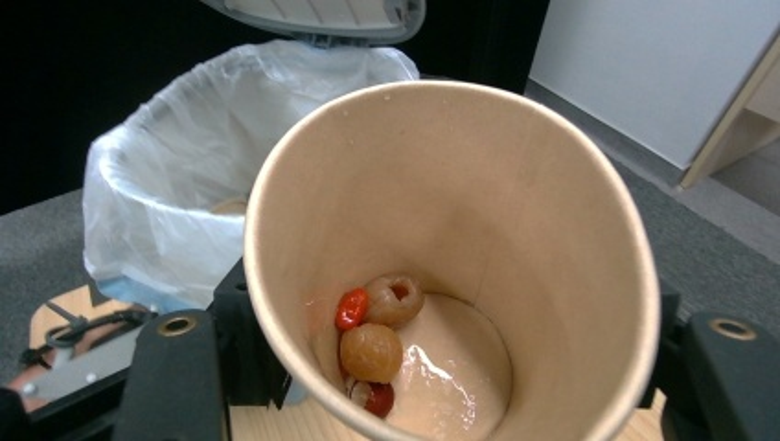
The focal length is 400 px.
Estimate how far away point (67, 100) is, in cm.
105.4
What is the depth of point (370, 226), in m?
0.134
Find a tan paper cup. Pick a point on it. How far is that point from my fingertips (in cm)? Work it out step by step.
Where the fingertips would meet: pixel (420, 243), depth ~ 11.2 cm
Tan paper cup: pixel (435, 180), depth ~ 12.3 cm
Forward = object depth - fingertip depth = 12.3 - 11.2 = 1.1 cm
Right of the fingertips ~ 0.5 cm
Down from the fingertips ~ -1.9 cm
Total distance = sqrt(forward**2 + right**2 + down**2) = sqrt(1.1**2 + 0.5**2 + (-1.9)**2) = 2.3 cm
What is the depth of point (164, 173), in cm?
29.8
